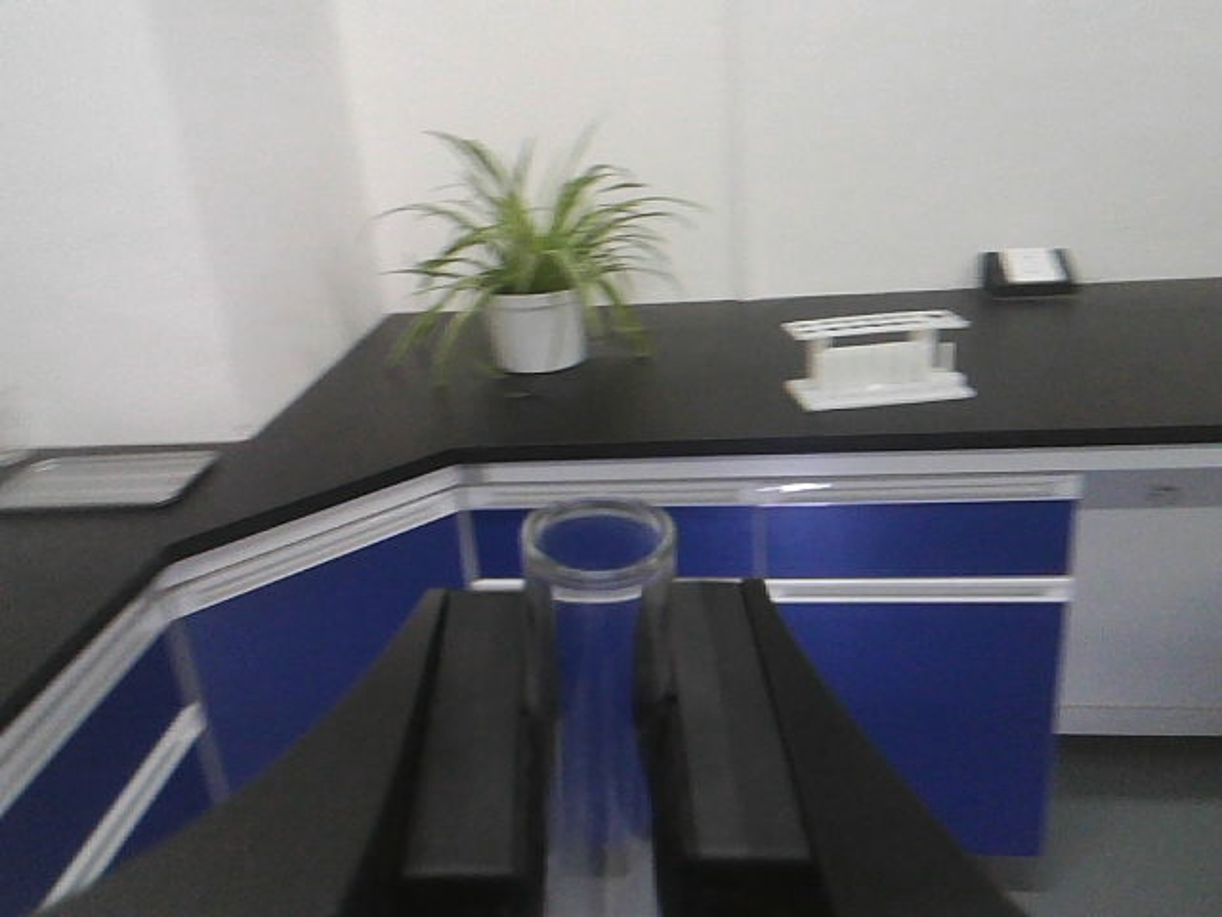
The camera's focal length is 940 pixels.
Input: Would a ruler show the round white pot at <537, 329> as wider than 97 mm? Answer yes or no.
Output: yes
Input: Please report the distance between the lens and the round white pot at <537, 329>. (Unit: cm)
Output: 139.3 cm
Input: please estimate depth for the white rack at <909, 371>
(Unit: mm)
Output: 1240 mm
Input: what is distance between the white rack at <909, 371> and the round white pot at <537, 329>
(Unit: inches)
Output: 20.6 in
